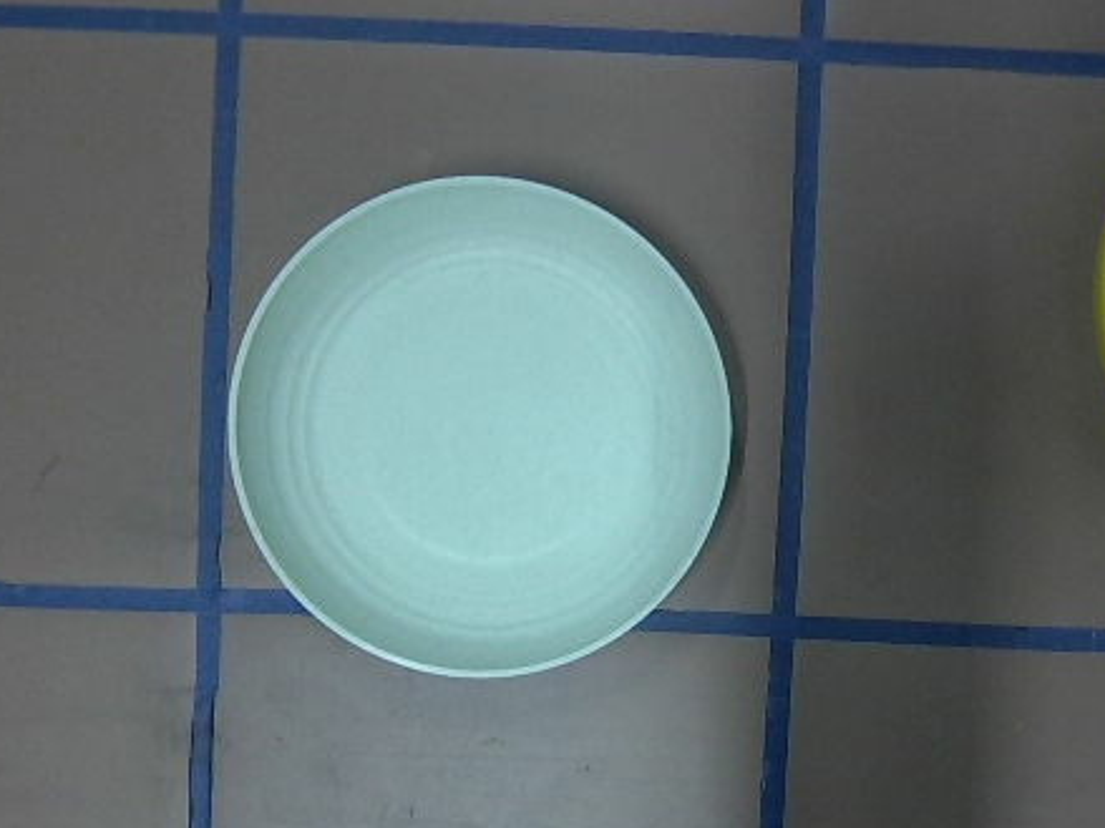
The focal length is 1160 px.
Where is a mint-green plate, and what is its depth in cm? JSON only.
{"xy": [479, 388], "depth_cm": 48.4}
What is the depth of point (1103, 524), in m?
0.489
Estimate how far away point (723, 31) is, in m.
0.482
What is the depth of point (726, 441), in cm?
46.3
